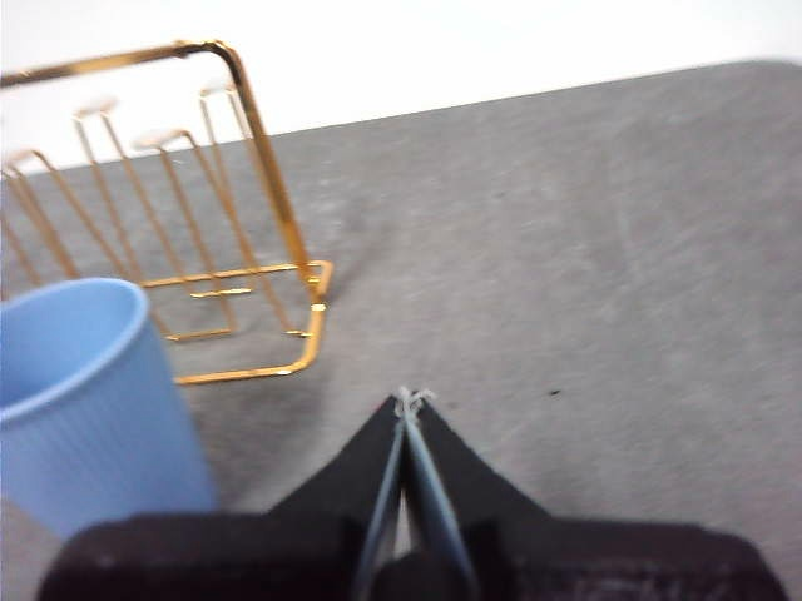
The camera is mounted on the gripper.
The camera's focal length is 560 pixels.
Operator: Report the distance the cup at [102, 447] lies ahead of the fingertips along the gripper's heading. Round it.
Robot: 0.05 m
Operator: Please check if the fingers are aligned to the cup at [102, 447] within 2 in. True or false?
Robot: false
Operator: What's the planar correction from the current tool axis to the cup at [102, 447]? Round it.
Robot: 0.10 m left, then 0.04 m down
